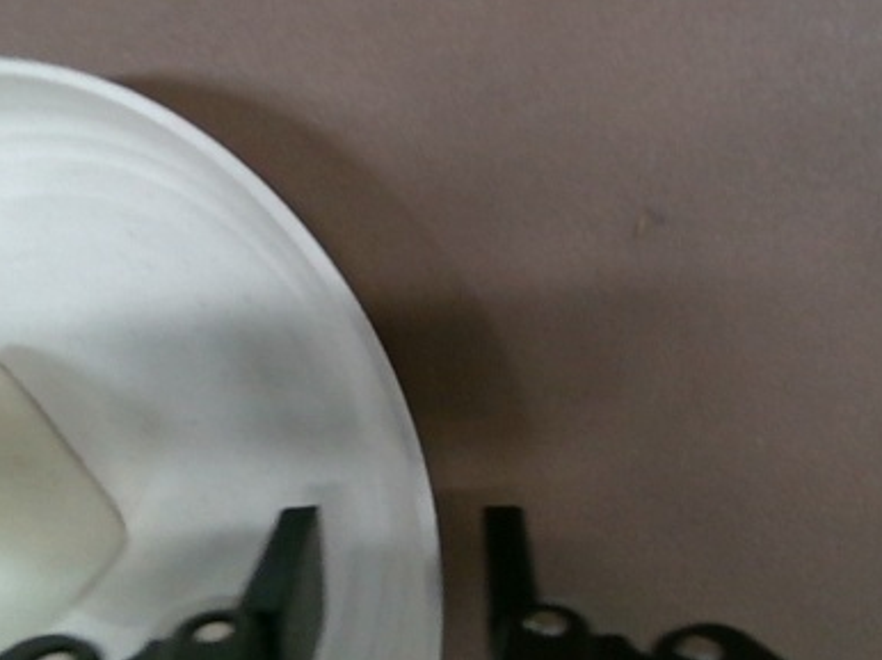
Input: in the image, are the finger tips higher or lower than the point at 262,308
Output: lower
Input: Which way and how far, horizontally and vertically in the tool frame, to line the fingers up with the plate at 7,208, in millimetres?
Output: left 92mm and up 61mm
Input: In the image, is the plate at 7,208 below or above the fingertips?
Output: above
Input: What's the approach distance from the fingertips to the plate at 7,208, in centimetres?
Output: 4.6cm
